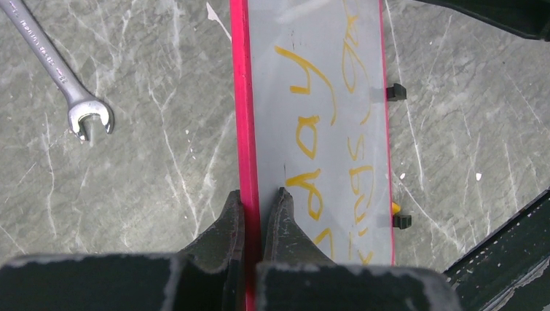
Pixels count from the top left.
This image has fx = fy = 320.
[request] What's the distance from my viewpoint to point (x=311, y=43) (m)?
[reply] Roughly 0.178 metres.
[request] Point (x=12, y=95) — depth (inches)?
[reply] Roughly 12.9 inches.
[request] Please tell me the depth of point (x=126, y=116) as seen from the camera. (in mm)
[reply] Roughly 344 millimetres.
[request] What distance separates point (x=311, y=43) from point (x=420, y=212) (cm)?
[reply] Roughly 29.8 centimetres.
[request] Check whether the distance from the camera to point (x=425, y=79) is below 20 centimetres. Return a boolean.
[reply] False
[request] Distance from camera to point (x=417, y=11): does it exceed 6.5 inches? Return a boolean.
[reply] True
